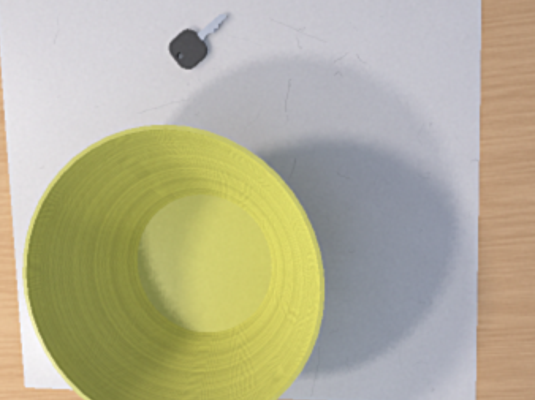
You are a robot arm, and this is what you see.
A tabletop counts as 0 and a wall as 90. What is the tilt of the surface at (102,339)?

Approximately 57°

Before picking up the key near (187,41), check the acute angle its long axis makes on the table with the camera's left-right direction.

Approximately 38°

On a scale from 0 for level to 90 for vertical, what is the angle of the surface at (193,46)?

Approximately 1°

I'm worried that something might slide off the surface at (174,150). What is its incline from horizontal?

Approximately 59°

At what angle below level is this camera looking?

Approximately 77°

